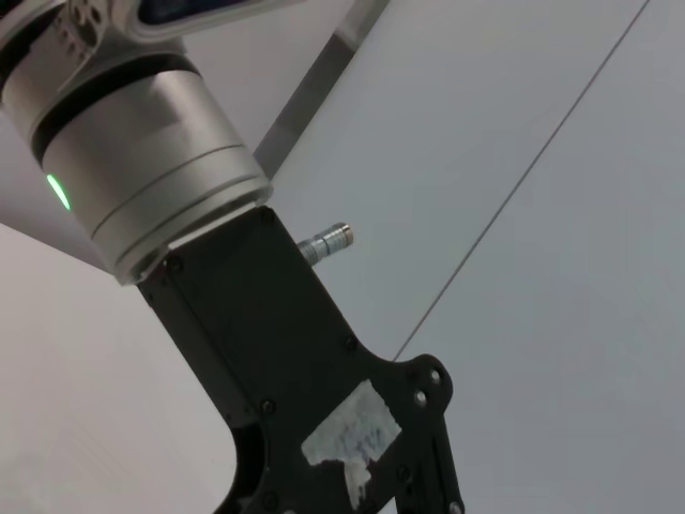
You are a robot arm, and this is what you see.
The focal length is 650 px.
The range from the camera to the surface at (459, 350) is 60.3 centimeters.
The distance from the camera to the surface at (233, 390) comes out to 17.9 centimeters.
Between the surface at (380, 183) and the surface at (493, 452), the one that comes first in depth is the surface at (493, 452).
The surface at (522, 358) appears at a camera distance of 55.6 centimeters.
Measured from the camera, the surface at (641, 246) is 52.0 centimeters away.
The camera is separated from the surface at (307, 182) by 87.6 centimeters.
